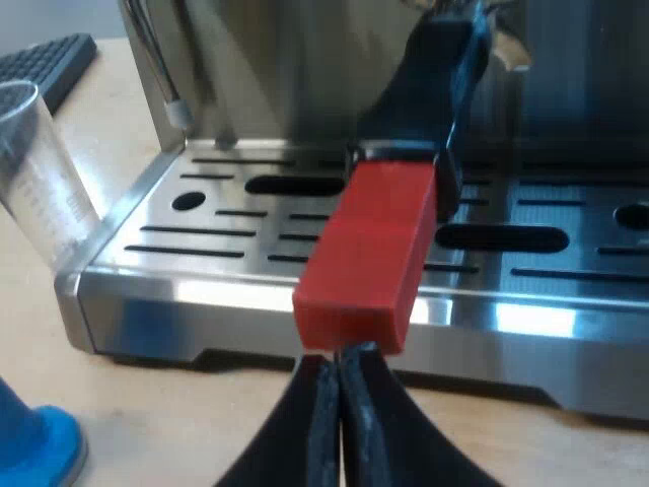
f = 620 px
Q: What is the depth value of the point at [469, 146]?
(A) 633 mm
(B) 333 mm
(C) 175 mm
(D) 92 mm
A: B
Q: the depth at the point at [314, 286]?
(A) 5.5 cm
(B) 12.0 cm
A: B
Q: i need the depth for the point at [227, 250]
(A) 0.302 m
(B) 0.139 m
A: A
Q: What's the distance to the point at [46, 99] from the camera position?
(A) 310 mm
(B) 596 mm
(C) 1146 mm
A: B
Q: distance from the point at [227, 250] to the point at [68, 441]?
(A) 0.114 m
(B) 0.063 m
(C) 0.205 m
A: A
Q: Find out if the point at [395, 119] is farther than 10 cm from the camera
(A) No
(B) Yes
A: B
